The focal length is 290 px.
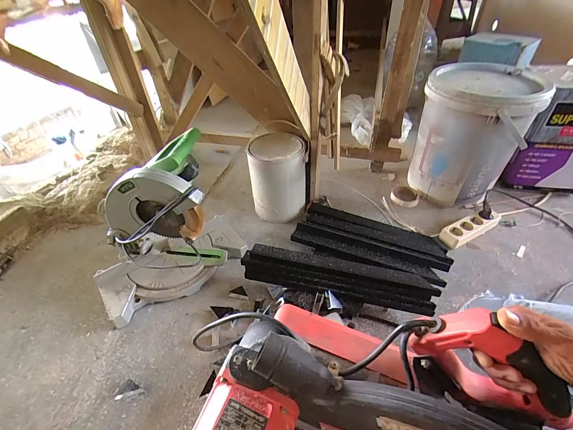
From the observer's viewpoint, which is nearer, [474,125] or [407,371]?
[407,371]

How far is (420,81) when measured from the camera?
1.341 m

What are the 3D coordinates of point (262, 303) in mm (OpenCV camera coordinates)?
(-58, 216, 701)

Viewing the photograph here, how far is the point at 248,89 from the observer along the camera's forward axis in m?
0.837

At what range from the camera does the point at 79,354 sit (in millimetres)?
631

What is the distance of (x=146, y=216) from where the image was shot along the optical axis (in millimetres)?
692

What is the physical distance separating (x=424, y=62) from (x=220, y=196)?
1.064m

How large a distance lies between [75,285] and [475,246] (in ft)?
3.625

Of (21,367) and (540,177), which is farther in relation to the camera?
(540,177)

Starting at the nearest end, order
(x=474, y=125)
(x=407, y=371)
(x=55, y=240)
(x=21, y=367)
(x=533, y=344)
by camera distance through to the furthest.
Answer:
(x=533, y=344) → (x=407, y=371) → (x=21, y=367) → (x=474, y=125) → (x=55, y=240)

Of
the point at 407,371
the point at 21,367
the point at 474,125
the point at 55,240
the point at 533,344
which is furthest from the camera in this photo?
the point at 55,240

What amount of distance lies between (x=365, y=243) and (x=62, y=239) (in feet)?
2.958

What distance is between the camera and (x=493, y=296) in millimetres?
557

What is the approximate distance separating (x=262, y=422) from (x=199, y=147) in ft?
3.606

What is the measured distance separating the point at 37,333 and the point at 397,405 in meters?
0.797

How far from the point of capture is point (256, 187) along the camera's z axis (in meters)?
0.875

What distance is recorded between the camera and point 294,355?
12.07 inches

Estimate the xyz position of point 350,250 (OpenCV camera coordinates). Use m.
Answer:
(0.174, 0.096, 0.785)

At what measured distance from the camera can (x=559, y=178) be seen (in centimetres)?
91.2

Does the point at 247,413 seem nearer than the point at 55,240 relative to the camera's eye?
Yes

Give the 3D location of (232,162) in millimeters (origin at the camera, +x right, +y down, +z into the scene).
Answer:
(-228, -218, 1209)

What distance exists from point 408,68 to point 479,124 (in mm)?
288

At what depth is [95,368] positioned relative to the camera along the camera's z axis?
0.612m
